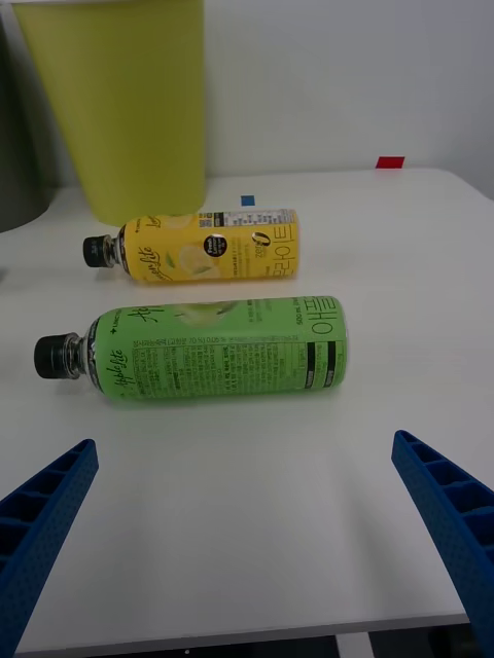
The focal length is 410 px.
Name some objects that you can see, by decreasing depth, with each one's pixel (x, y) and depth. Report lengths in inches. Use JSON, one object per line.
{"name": "yellow-green bin", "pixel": [122, 81], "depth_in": 15.7}
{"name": "yellow bottle", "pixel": [236, 245], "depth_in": 14.4}
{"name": "green bottle", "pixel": [249, 345], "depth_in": 9.8}

